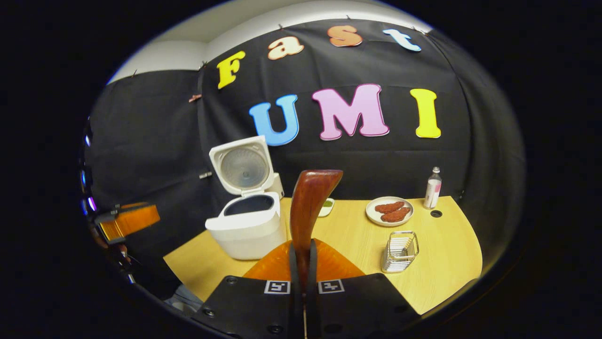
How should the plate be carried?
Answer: Level, so the food doesn't slide off.
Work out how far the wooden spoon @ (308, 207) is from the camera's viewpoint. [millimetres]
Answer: 103 mm.
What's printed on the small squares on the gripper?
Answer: Black and white blocky marker patterns.
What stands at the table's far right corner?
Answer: It is a bottle.
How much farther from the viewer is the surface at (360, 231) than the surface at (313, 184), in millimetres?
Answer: 378 mm.
